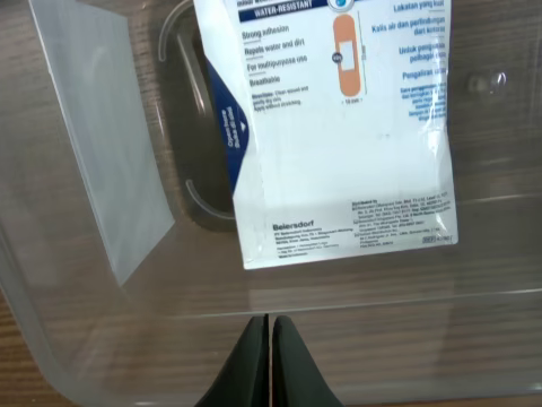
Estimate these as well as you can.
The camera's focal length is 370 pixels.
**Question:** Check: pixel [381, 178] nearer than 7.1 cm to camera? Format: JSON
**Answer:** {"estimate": false}

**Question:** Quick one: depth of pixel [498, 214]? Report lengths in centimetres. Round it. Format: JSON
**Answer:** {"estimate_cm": 18}

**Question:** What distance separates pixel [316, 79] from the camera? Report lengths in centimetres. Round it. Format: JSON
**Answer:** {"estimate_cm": 12}

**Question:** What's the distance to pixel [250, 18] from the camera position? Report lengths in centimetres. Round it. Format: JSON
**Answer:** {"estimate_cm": 12}

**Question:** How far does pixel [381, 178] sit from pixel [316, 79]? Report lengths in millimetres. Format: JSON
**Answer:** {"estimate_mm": 41}

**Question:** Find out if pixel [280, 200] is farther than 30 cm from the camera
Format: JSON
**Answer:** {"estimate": false}

